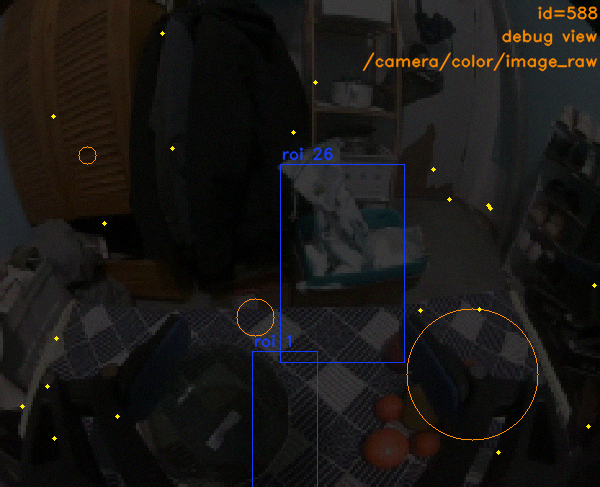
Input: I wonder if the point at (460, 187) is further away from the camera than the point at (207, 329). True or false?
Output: True.
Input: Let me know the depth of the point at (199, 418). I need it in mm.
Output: Estimated at 317 mm.
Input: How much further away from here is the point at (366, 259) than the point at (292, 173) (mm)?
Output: By about 112 mm.
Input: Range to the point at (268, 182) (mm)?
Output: Around 650 mm.
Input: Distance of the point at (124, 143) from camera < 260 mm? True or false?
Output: False.
